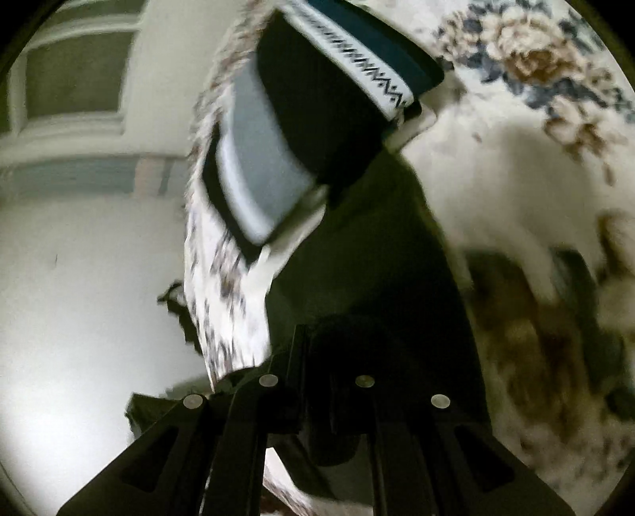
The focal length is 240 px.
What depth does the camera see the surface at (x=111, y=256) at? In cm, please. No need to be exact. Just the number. 129
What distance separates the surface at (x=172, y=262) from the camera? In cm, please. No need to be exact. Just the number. 160
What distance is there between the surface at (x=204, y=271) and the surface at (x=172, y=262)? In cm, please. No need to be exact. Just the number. 136
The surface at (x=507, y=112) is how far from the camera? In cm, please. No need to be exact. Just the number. 7
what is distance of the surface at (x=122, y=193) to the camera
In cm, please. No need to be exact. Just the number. 135
